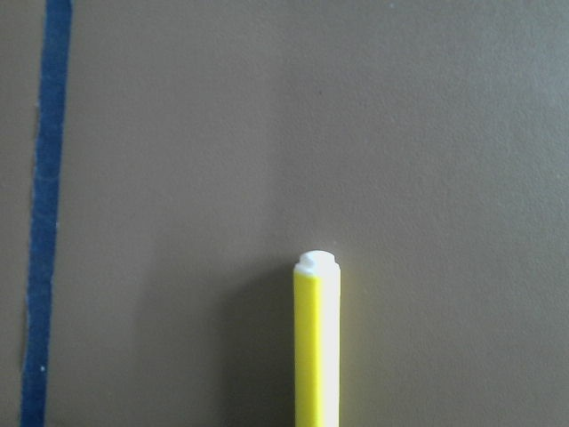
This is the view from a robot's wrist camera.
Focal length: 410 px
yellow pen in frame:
Yes
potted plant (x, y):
Can't see any potted plant
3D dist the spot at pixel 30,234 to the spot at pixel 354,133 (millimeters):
126
